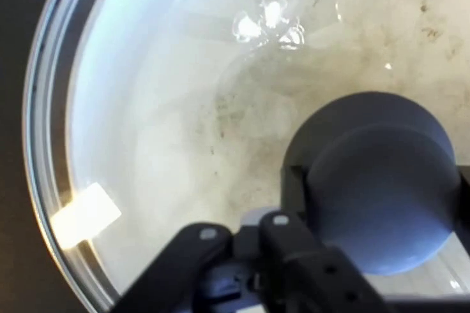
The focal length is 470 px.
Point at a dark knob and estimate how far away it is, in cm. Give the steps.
Location: (380, 176)
Edges: (305, 121), (450, 235)
Size in the image = sqrt((450 - 305)^2 + (235 - 121)^2) = 184 px
Physical size: about 6.4 cm
Depth = focal length * physical size / size in the image = 470 * 6.4 / 184 = 16.3 cm
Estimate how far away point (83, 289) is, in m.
0.210
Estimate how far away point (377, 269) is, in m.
0.156
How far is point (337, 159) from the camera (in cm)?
15.4
